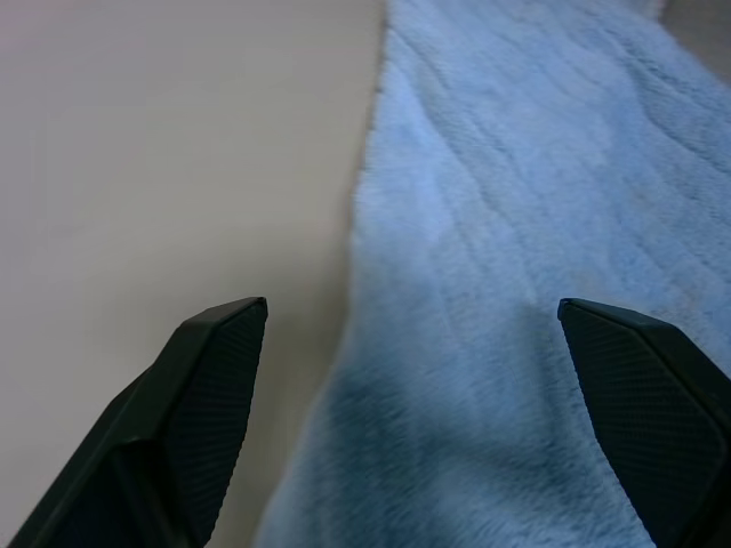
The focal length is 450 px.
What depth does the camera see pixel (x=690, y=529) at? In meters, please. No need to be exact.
0.06 m.
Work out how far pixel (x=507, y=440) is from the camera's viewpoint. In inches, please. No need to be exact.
4 in.
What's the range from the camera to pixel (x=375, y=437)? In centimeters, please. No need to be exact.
9 cm.
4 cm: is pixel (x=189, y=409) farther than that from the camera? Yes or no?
Yes.
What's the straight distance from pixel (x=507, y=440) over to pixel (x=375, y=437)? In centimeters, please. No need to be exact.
3 cm.
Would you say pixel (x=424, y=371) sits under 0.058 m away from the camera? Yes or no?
No.
